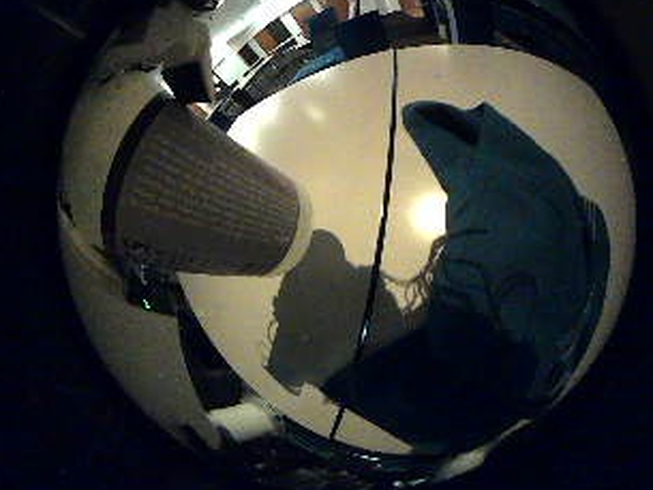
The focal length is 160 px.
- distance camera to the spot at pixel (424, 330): 5.0 inches
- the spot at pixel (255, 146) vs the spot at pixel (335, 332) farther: The spot at pixel (255, 146)
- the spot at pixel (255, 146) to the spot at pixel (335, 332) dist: 18.3 inches
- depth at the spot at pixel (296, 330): 7.9 inches
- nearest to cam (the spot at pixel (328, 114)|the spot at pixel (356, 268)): The spot at pixel (356, 268)
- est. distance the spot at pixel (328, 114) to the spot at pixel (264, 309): 14.2 inches
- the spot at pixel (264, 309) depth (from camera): 9.2 inches
